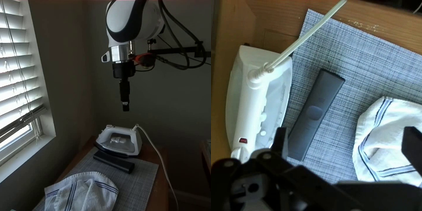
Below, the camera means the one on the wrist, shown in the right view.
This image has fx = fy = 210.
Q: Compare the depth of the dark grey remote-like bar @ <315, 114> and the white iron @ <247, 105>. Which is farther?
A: dark grey remote-like bar
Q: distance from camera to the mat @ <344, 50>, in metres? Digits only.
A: 0.419
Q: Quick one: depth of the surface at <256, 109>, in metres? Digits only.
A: 0.303
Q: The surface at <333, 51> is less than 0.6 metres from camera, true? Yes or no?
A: yes
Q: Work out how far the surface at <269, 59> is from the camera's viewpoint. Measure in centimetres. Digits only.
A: 32.4
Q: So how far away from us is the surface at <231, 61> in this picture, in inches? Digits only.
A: 15.7
